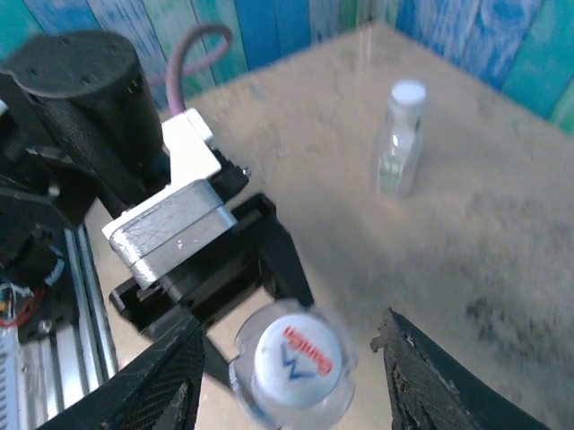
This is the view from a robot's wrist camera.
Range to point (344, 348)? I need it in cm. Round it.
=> Approximately 13cm.
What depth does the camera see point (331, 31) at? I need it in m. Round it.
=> Approximately 0.82m.
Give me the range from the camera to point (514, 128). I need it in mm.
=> Point (514, 128) sits about 552mm away.
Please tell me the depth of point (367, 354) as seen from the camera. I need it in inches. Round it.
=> Looks like 15in.
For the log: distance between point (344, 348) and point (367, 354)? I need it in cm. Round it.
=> That's roughly 28cm.
